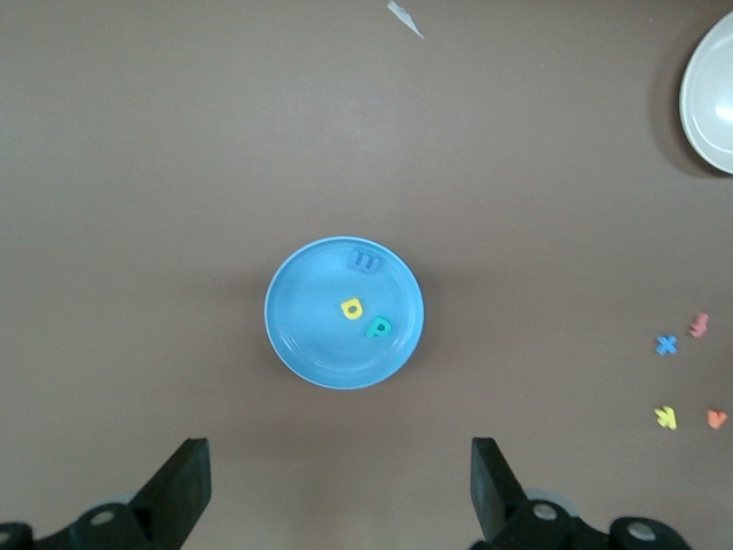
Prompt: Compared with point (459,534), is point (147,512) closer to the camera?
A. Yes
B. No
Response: A.

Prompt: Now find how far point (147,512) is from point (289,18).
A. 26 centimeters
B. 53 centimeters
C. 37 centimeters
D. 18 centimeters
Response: B.

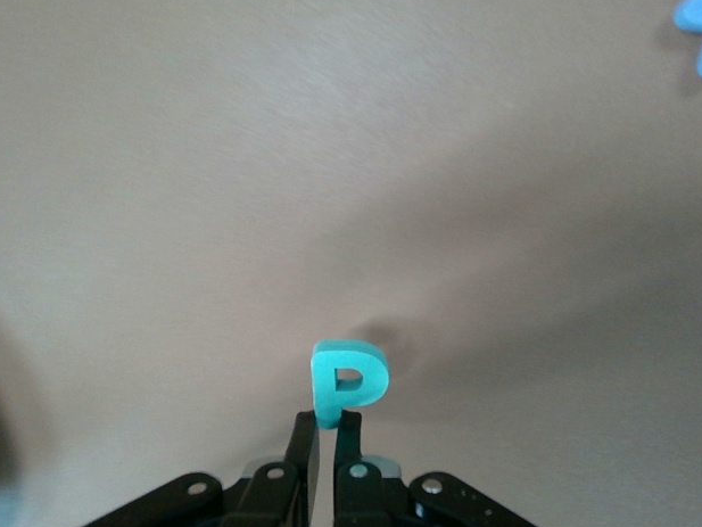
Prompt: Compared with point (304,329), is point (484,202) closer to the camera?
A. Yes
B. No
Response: A.

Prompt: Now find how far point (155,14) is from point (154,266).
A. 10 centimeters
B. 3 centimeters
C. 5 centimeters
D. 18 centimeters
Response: A.

